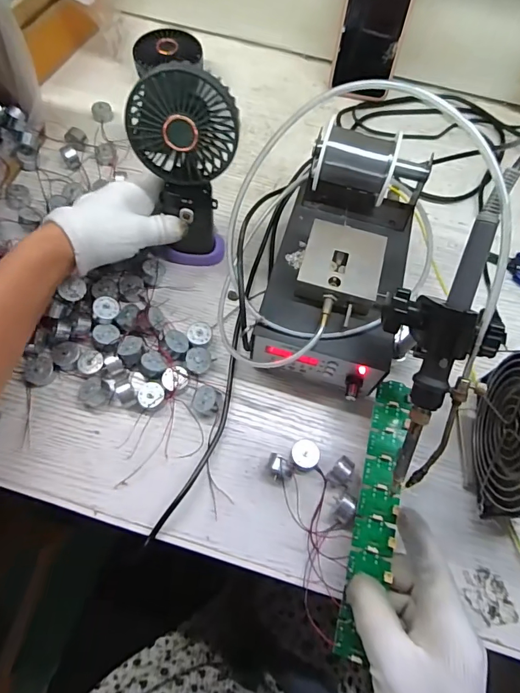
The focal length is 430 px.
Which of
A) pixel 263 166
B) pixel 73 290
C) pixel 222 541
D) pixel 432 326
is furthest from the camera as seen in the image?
pixel 263 166

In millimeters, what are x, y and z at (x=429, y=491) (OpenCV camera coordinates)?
(140, 119, 369)

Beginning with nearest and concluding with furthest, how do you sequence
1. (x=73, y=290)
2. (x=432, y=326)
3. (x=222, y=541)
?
(x=432, y=326), (x=222, y=541), (x=73, y=290)

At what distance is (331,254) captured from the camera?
1.157 feet

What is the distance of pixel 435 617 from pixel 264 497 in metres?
0.141

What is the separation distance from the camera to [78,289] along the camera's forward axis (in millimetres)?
393

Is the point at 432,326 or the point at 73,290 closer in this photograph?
the point at 432,326

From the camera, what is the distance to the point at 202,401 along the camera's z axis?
0.379m

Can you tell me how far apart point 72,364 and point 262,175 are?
1.003 feet

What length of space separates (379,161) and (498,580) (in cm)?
34.6

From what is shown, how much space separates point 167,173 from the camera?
1.178 ft

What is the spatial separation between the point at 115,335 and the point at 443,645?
336 mm

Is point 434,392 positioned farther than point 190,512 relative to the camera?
No

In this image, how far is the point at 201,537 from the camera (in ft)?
1.152

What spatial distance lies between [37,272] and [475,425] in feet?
1.254

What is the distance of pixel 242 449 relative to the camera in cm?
37.9

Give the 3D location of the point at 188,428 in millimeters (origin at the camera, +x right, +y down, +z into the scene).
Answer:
(-63, 71, 385)

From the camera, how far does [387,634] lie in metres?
0.287

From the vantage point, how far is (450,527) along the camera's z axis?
0.362 m

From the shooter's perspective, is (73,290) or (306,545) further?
(73,290)

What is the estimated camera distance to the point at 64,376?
1.289 ft

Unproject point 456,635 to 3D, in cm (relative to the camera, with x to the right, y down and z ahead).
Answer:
(12.0, 17.6, 27.9)

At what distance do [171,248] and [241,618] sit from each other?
455mm
